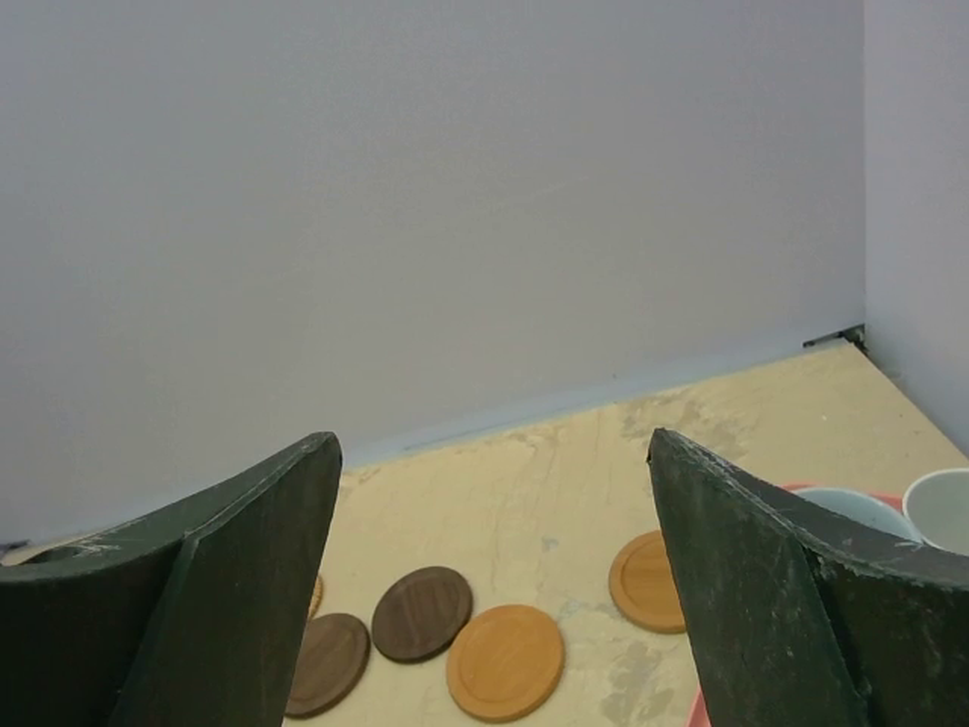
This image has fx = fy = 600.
The lateral correction needed for the dark brown coaster near column 421, row 612 is to the left.
Lining my fingers up with the smooth orange coaster near column 506, row 658 takes a sideways move of 0.3 inches right.
Looking down the gripper's axis, the fingertips are behind the smooth orange coaster near column 506, row 658 by 1.4 inches.
